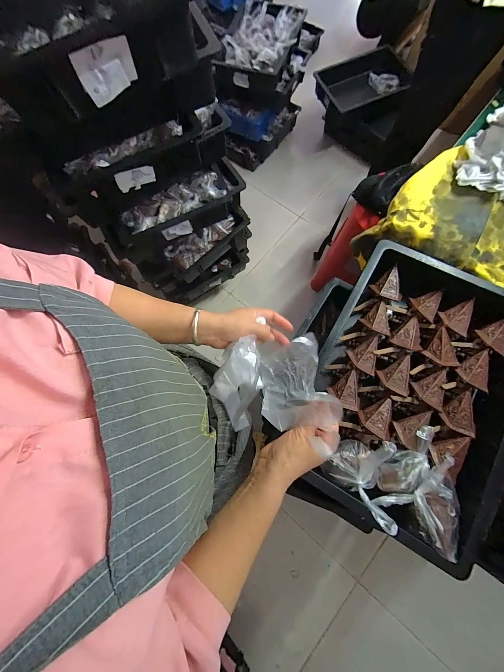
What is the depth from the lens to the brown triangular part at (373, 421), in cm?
46.3
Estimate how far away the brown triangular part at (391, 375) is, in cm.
47.5
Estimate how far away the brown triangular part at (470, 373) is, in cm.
47.0
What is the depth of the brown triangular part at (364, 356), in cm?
49.7
